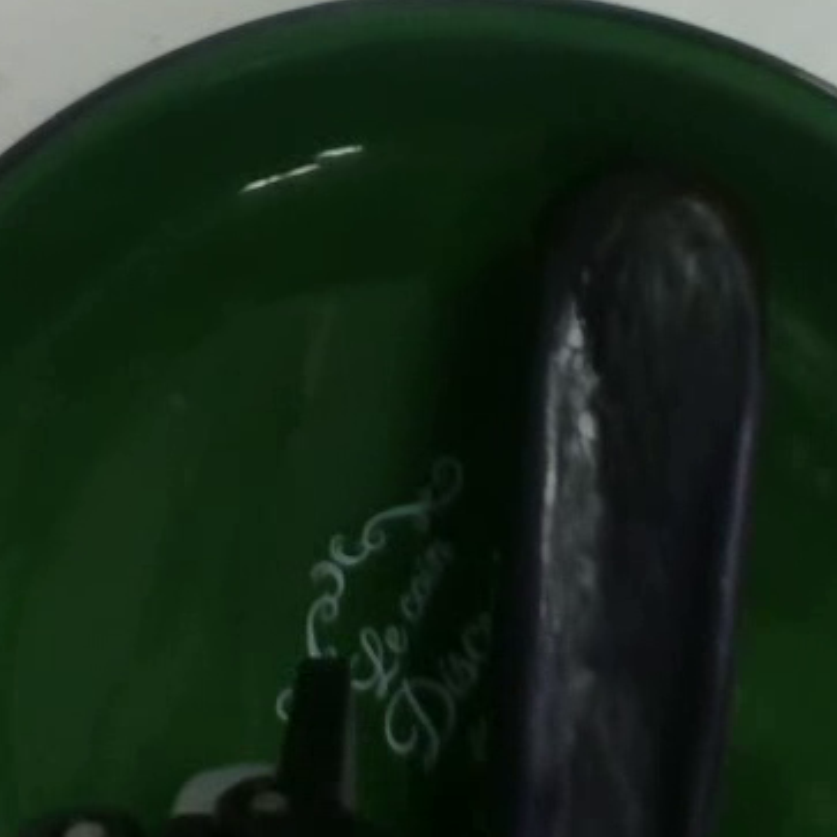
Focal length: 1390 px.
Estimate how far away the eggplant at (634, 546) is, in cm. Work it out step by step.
Physical span ≈ 3.2 cm
Opposite edges: (520, 535), (741, 558)
Span in the image = √((741 − 520)² + (558 − 535)²) = 222 px
Distance from the camera = focal length × physical span / span in the image = 1390 × 3.2 / 222 = 20.0 cm
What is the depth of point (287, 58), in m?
0.227
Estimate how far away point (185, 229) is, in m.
0.241
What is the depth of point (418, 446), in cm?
24.5
